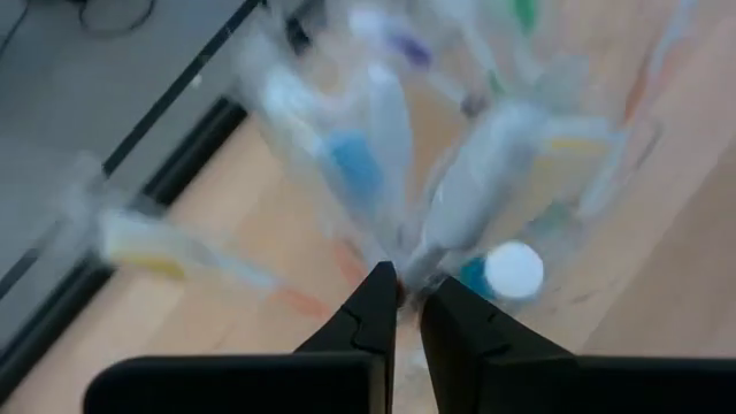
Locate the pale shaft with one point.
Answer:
(411, 276)

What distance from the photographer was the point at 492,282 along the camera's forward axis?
150 mm

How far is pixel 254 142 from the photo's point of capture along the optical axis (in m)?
0.311

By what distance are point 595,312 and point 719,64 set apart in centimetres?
18.4

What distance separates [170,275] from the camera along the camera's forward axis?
29.4 centimetres

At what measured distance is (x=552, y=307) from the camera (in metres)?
0.226

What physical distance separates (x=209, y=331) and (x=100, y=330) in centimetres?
10.1

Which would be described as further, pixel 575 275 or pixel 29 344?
pixel 29 344

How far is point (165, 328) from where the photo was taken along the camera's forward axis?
284mm

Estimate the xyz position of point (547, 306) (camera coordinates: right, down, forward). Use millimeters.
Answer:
(108, 59, 227)

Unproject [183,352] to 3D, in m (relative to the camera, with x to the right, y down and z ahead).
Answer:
(-0.139, 0.105, 0.275)

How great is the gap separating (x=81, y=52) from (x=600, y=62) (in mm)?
1976

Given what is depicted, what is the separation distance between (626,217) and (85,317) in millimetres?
409

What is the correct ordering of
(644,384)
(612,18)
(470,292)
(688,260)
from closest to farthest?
(644,384), (470,292), (688,260), (612,18)

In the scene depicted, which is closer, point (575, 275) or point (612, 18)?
point (575, 275)

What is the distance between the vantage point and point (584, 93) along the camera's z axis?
25.7 cm

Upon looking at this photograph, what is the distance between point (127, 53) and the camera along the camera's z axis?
148.8cm

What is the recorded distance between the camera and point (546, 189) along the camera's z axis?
0.802 ft
